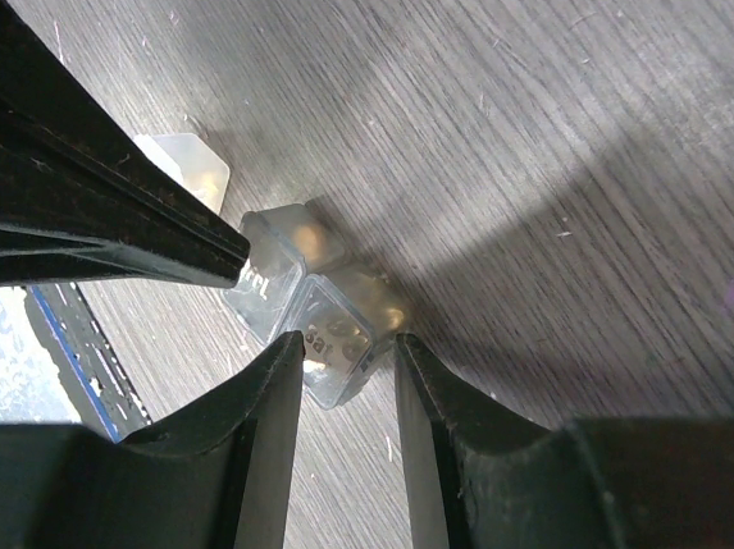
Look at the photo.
Depth-wise, which is further back, the spot at [447, 146] or the spot at [155, 303]?
a) the spot at [447, 146]
b) the spot at [155, 303]
Answer: b
Tell me the distance from the viewpoint to the spot at [246, 160].
a) 8.4cm
b) 5.8cm
c) 17.6cm
d) 12.2cm
Answer: c
How much more remote from the camera is the spot at [192, 92] than the spot at [329, 192]?
a) 2.6cm
b) 23.1cm
c) 5.4cm
d) 11.2cm
Answer: a
